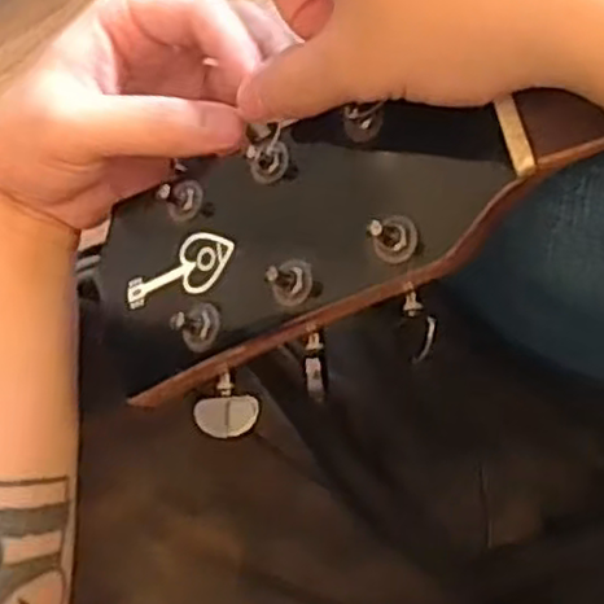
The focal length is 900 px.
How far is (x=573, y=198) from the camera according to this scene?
0.279 metres

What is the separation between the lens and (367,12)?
0.232 metres

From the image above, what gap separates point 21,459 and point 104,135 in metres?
0.132

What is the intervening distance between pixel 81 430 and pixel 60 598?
63 mm

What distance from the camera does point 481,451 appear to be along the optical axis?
44.8cm

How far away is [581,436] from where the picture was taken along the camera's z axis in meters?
0.476

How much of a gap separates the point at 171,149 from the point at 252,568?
18.6 cm

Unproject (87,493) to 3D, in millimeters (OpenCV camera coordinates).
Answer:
(-89, 78, 402)

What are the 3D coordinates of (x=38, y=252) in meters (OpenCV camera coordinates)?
(-0.107, -0.022, 0.378)

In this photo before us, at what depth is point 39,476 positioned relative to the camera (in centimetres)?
37.3

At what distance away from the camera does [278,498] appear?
0.409 meters

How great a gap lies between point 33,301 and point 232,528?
0.422 feet

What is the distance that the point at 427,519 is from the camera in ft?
1.414

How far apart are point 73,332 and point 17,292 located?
0.031 m

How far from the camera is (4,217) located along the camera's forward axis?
36.9cm

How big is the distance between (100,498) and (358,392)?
122mm

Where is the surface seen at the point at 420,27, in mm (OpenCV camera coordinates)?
(31, -72, 227)

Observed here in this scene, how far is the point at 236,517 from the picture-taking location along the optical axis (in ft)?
1.340
